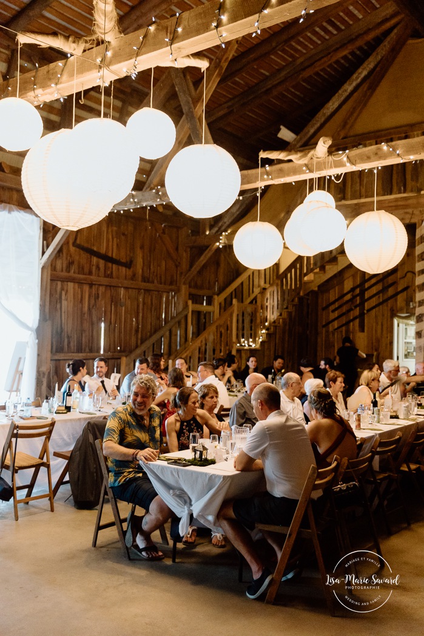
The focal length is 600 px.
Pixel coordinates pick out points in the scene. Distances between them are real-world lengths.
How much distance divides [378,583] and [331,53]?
8759mm

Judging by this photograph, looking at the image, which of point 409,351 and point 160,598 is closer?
point 160,598

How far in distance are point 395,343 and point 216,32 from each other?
32.4ft

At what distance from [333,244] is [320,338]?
807 cm

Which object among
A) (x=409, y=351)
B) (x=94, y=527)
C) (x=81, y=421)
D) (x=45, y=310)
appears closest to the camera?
(x=94, y=527)

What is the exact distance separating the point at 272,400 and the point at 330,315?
10.2 metres

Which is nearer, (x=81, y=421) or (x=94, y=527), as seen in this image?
(x=94, y=527)

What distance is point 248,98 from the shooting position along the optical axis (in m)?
10.7

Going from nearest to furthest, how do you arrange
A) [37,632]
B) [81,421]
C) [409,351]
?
[37,632], [81,421], [409,351]

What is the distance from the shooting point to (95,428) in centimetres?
540

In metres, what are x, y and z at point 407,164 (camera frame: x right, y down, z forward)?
(3.04, -2.38, 9.30)

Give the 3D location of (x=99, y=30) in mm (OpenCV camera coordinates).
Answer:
(-936, -2388, 4977)

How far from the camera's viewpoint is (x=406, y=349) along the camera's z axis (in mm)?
13070

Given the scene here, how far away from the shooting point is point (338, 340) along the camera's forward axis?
1360 cm

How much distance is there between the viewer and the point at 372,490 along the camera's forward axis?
210 inches

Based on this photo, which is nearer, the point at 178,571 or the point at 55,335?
the point at 178,571

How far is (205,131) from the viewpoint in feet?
28.8

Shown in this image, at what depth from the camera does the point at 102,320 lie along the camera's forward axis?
10586 millimetres

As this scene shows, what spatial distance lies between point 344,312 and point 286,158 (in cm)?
667

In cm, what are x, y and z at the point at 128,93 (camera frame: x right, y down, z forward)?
(-138, -370, 990)

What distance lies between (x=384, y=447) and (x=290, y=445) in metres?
1.60

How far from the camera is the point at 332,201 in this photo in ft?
21.6

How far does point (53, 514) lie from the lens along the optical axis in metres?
5.27
